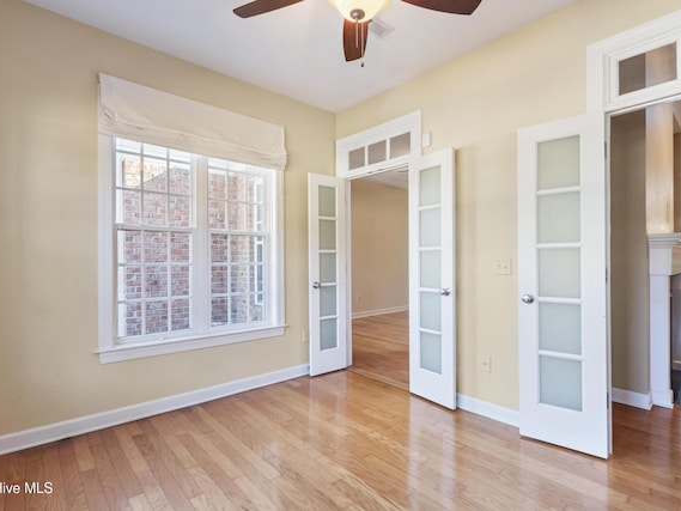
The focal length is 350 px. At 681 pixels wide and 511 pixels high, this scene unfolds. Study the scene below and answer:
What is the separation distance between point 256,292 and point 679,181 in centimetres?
481

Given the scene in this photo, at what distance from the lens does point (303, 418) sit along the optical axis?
2.76 m

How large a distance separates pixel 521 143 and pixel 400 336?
3.75 meters

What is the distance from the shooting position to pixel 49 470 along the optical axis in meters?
2.03

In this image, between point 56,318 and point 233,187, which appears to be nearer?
point 56,318

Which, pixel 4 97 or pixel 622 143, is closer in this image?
pixel 4 97

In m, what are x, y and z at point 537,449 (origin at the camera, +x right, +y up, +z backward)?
(1.29, -1.27, -2.34)

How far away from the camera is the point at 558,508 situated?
5.84 feet

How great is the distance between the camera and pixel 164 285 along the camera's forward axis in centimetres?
295

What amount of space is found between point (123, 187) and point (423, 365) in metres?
2.96

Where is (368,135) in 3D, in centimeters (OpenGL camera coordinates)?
(29, 129, -377)

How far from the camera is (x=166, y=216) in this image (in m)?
2.96

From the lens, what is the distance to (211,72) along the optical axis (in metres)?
3.15

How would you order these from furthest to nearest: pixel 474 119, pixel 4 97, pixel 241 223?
pixel 241 223
pixel 474 119
pixel 4 97

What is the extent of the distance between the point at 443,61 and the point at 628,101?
4.72ft

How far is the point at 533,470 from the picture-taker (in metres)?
2.09

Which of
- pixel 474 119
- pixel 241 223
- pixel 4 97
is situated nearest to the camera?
pixel 4 97

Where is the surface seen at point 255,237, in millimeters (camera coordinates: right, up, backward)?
(-881, 184, -3561)

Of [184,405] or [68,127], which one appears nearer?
[68,127]

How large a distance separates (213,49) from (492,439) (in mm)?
3647

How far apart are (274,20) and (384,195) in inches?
220

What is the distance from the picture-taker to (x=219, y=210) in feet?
10.8

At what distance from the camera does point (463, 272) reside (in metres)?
2.98
